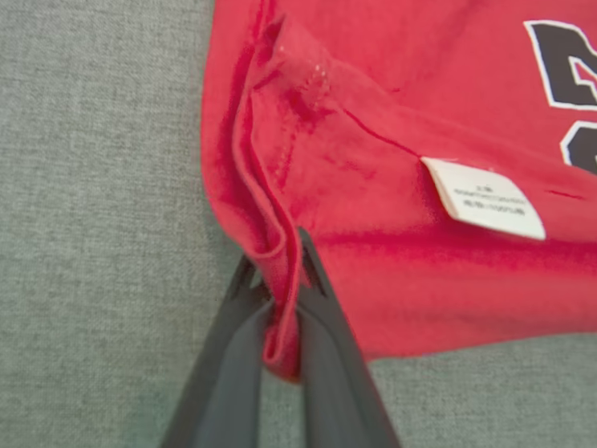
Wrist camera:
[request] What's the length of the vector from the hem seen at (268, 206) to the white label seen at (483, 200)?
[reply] 2.5 in
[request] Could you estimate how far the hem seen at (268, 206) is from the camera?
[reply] 3.8 in
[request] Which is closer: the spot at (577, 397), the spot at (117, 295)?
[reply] The spot at (117, 295)
